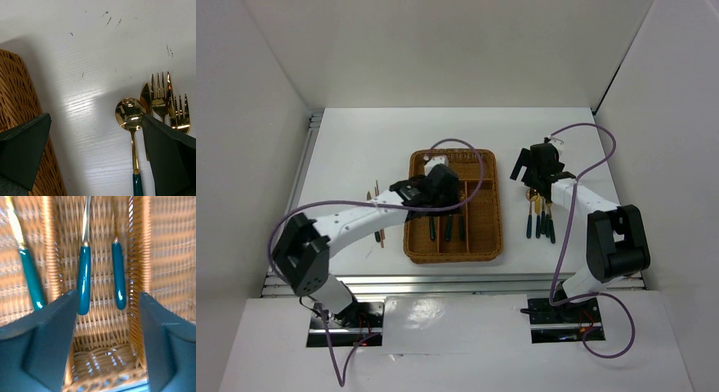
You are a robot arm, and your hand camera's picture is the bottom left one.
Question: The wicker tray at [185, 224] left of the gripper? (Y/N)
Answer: N

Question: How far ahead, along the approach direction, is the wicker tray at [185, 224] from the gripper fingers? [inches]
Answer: About 5.0 inches along the axis.

